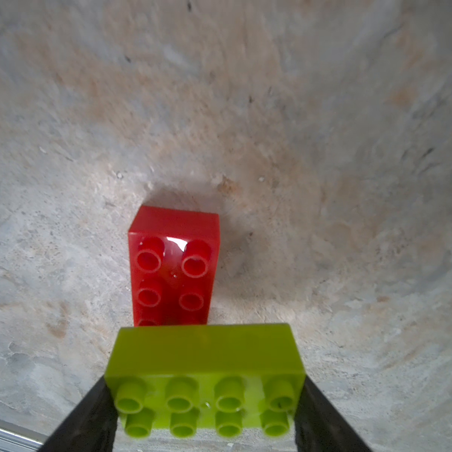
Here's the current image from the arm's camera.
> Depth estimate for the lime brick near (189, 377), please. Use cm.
That's 7.9 cm.
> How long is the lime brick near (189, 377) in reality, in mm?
Somewhere around 62 mm.
